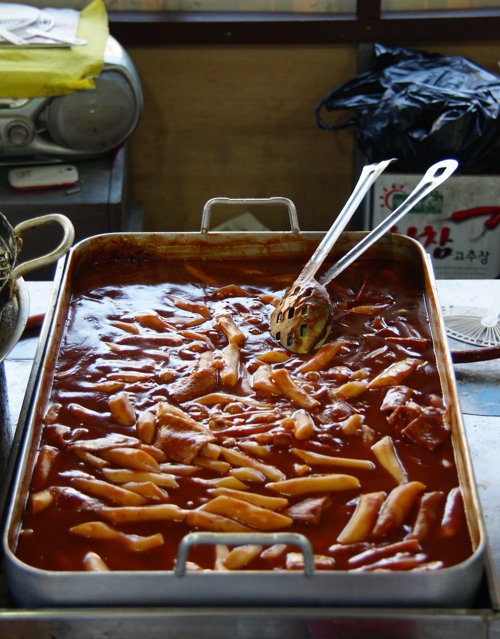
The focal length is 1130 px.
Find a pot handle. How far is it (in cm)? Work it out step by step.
Position in the image: (242, 540)
Edges: (179, 545), (310, 545)
Size in the image = 310 - 179 = 131 px
Physical size: about 11.0 cm
Distance from the camera = focal length * physical size / size in the image = 1130 * 11.0 / 131 = 94.9 cm
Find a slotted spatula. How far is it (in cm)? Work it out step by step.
Position in the image: (312, 294)
Edges: (278, 340), (444, 159)
Size in the image = sqrt((444 - 278)^2 + (340 - 159)^2) = 246 px
Physical size: about 28.5 cm
Distance from the camera = focal length * physical size / size in the image = 1130 * 28.5 / 246 = 130.9 cm
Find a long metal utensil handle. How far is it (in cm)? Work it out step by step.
Position in the image: (396, 214)
Edges: (321, 283), (455, 159)
Size in the image = sqrt((455 - 321)^2 + (283 - 159)^2) = 183 px
Physical size: about 21.5 cm
Distance from the camera = focal length * physical size / size in the image = 1130 * 21.5 / 183 = 132.8 cm
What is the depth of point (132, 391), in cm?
121.8
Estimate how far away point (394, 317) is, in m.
1.35
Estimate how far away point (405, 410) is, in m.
1.17
